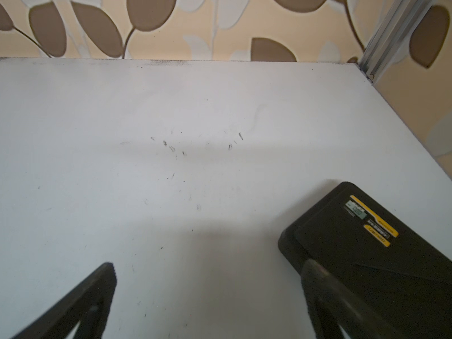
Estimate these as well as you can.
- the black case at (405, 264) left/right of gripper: Right.
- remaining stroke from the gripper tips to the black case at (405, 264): 3.5 centimetres.
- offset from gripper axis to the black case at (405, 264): 14.9 centimetres right, 3.7 centimetres down.
